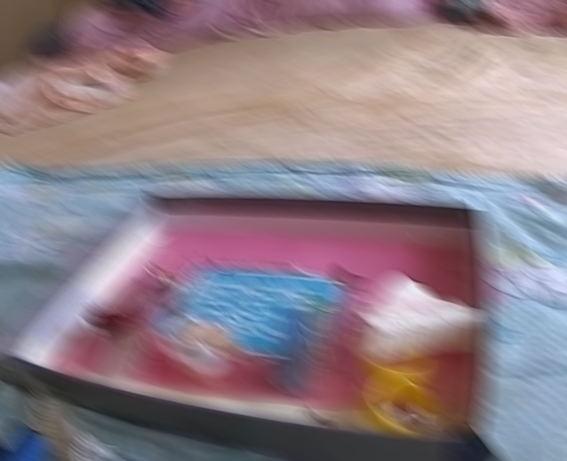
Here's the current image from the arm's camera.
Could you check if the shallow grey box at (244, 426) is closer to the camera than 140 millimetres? no
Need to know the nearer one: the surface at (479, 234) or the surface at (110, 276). the surface at (479, 234)
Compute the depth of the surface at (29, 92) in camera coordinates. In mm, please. 1070 millimetres
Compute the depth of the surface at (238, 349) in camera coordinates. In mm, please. 303 millimetres
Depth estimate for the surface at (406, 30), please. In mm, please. 1283 millimetres
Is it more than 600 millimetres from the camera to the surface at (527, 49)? yes
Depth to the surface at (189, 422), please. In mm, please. 254 millimetres
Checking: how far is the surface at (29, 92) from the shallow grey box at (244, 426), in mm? 1108 millimetres
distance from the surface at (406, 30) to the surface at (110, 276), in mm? 1163 millimetres
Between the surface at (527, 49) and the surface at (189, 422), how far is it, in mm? 1160 millimetres
